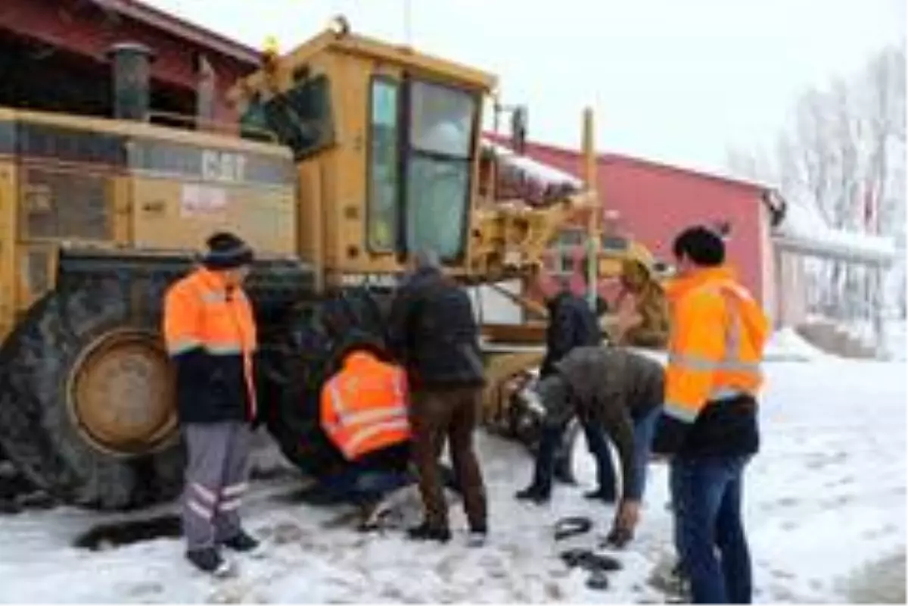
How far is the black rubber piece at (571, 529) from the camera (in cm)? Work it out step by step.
Edge pixels: (554, 533), (592, 522)
Real size ≈ 24.2 cm
Size in pixels = √((592 − 554)² + (533 − 522)²) = 40 px
Focal length ≈ 1380 px
Distance from the camera = focal length × real size / size in pixels = 1380 × 24.2 / 40 = 834.9 cm
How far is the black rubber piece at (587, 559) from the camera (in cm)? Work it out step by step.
Edge pixels: (560, 554), (621, 566)
Real size ≈ 34.0 cm
Size in pixels = √((621 − 560)² + (566 − 554)²) = 62 px
Distance from the camera = focal length × real size / size in pixels = 1380 × 34.0 / 62 = 756.8 cm
